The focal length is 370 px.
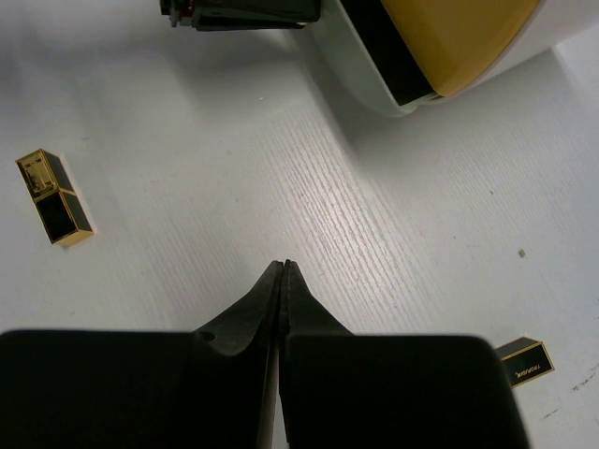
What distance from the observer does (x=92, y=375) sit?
0.032 meters

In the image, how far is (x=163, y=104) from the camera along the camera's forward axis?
0.311 meters

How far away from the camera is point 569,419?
285mm

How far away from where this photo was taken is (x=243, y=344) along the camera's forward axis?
6.8 centimetres

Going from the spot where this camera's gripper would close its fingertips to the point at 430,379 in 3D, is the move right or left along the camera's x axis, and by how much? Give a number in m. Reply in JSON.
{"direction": "right", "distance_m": 0.018}

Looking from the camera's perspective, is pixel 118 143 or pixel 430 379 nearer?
pixel 430 379

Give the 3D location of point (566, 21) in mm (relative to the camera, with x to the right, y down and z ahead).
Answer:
(127, -100, 173)

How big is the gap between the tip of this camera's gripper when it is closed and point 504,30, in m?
0.135

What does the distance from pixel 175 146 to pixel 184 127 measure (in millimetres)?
18

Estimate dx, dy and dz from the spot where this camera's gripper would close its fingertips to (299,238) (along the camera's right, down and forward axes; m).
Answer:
(0.006, -0.010, 0.150)

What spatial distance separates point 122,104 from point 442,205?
28.4 cm

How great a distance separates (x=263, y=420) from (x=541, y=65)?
1.230 feet

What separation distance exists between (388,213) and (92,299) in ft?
0.822

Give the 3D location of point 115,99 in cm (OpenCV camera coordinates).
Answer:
(-15.8, -11.2, 31.1)

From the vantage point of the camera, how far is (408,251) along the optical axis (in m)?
0.298

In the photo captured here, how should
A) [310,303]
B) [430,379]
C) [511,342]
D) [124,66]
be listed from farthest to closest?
1. [124,66]
2. [511,342]
3. [310,303]
4. [430,379]

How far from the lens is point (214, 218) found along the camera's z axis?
300mm

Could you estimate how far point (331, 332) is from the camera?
0.261 ft

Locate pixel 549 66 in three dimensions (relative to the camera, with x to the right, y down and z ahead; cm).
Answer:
(21.8, -14.3, 31.6)

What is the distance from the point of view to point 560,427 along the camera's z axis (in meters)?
0.284

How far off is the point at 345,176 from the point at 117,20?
244 mm

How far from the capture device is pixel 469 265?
0.297 m

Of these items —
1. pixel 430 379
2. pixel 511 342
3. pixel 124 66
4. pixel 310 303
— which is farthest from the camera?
pixel 124 66

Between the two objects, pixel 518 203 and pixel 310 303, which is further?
pixel 518 203

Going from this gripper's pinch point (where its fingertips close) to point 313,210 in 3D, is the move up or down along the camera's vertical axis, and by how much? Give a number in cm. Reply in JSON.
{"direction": "up", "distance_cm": 3.3}

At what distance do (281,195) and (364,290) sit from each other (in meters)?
0.102
